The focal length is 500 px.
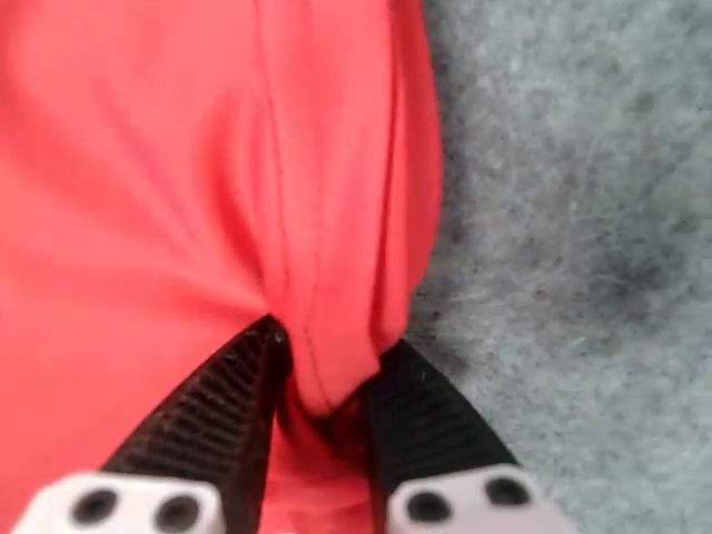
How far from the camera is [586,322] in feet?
0.380

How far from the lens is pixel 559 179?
0.100m

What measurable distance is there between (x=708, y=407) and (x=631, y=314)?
0.122ft

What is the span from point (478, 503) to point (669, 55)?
0.268 feet

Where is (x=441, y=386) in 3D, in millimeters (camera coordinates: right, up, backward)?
(19, -26, -103)

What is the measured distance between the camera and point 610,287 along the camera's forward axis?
4.36 inches

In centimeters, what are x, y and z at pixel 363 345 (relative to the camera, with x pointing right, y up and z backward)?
(0.3, -1.9, -11.0)

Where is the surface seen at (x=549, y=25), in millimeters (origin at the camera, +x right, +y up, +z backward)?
(35, 41, -88)

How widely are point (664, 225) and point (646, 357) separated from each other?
0.114ft

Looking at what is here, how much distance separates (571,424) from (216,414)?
0.298 feet

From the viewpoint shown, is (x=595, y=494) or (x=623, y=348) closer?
(x=623, y=348)

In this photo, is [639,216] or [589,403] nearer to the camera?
[639,216]

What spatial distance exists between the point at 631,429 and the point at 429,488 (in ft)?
0.267

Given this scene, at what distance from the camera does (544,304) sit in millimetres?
114

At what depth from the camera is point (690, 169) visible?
0.318 ft

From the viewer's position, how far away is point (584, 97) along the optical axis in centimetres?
9.3

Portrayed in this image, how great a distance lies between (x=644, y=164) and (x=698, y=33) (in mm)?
23

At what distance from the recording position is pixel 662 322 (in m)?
0.114

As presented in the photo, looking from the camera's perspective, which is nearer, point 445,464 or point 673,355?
point 445,464

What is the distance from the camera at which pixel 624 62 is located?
89mm

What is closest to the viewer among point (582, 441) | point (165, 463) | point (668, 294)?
point (165, 463)

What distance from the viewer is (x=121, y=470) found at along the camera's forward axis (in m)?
0.081

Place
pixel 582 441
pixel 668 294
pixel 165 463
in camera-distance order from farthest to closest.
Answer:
pixel 582 441 > pixel 668 294 > pixel 165 463
